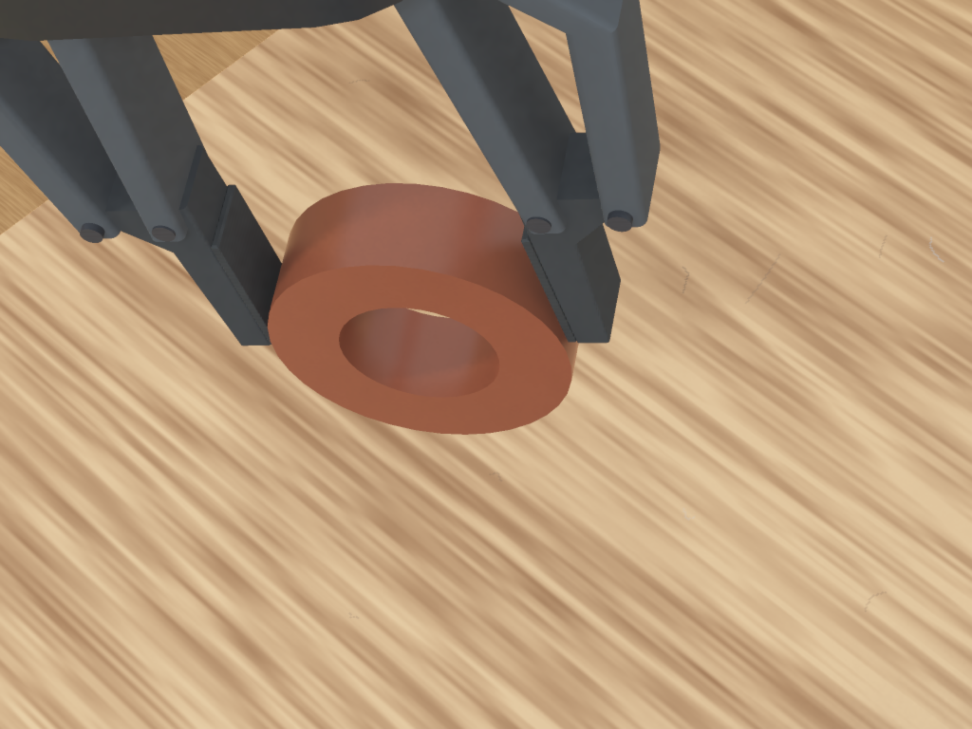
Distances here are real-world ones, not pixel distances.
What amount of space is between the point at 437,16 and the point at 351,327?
0.115 metres

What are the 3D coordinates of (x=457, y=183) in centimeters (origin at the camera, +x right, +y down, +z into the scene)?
(-0.9, -5.7, 90.0)

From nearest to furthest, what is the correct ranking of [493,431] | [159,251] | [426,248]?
1. [426,248]
2. [493,431]
3. [159,251]

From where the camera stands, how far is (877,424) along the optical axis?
82.2cm

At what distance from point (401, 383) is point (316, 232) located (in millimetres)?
41

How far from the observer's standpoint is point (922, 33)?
0.915m

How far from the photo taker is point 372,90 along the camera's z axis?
0.930m

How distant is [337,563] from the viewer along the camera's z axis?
32.10 inches

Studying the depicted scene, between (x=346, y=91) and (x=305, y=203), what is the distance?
0.049 meters

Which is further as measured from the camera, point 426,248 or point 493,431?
point 493,431

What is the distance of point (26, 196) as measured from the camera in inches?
86.80

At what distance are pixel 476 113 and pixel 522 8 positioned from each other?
3.0cm

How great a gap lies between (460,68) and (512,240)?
0.070 metres

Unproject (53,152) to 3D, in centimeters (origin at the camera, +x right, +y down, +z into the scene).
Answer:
(-7.9, -3.9, 52.0)

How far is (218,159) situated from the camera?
36.18 inches

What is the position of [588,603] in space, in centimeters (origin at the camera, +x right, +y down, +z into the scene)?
(2.9, 6.7, 79.6)

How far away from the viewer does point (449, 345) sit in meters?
0.573

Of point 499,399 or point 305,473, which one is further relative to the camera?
point 305,473

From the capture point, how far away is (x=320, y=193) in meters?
0.905

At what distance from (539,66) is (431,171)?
40.6cm

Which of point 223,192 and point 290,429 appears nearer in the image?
point 223,192

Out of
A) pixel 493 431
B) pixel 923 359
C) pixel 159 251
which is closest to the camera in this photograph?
pixel 493 431

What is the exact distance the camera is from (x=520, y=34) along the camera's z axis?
492 millimetres
